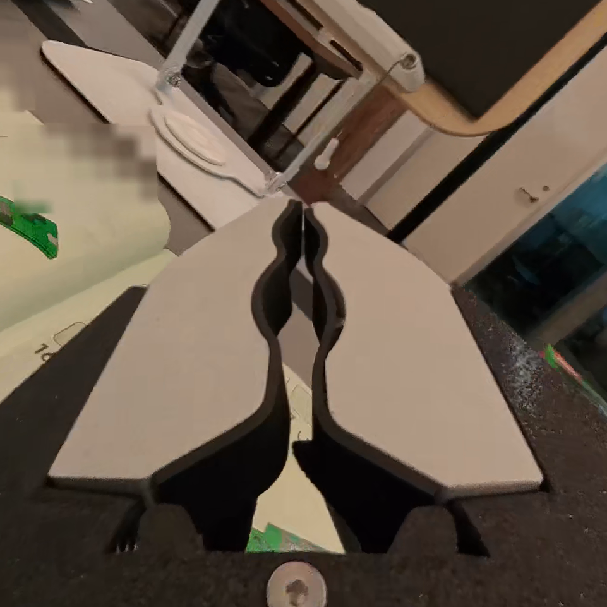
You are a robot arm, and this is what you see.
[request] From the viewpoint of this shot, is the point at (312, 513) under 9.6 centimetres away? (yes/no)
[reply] no
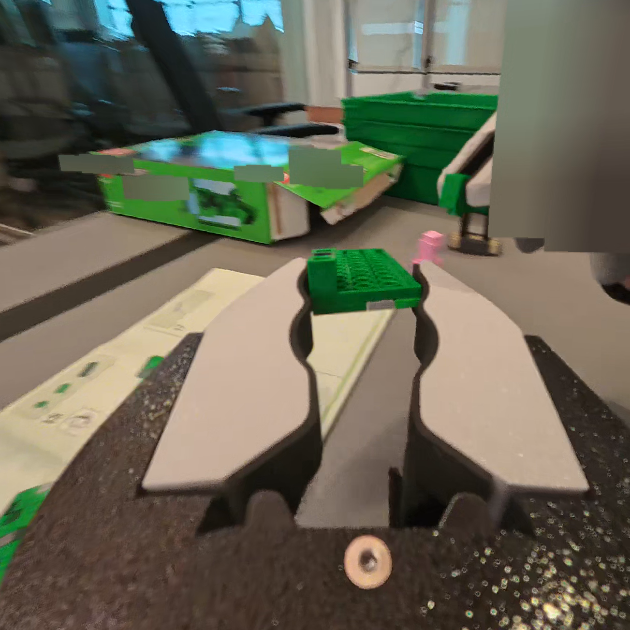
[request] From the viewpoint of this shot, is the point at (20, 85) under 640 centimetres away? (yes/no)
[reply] yes
